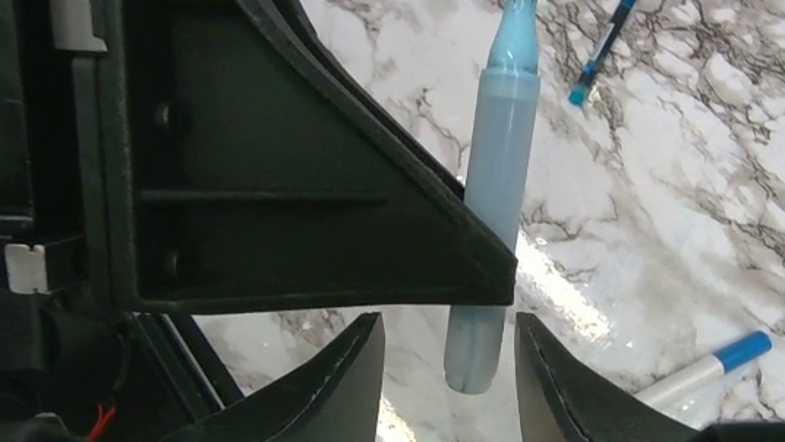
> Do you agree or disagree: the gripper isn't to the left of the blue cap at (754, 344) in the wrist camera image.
Disagree
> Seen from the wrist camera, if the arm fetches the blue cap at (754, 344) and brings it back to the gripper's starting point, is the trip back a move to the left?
Yes
